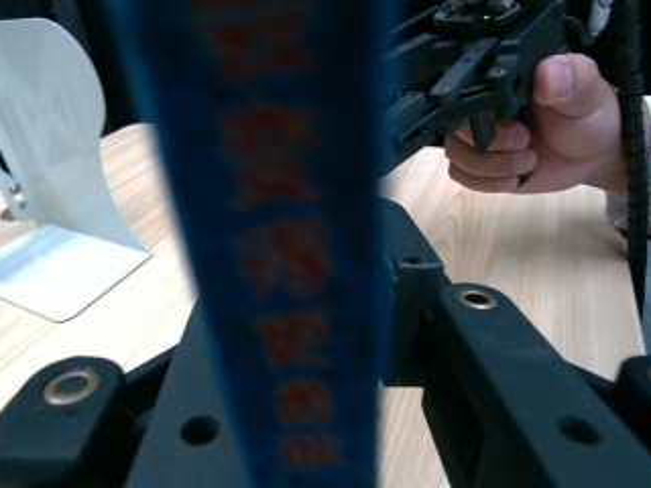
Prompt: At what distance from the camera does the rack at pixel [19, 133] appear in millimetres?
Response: Estimated at 335 millimetres.

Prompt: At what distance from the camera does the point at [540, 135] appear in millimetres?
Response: Estimated at 254 millimetres.

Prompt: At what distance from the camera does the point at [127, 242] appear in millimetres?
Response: Estimated at 349 millimetres.

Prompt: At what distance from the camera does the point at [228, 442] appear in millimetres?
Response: Estimated at 50 millimetres.

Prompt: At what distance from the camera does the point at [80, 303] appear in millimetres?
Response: Estimated at 296 millimetres.

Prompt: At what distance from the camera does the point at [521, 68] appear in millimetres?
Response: Estimated at 199 millimetres.

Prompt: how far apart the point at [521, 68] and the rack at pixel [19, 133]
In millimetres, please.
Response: The distance is about 357 millimetres.

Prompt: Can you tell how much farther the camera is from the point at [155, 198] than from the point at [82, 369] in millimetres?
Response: 363 millimetres farther.

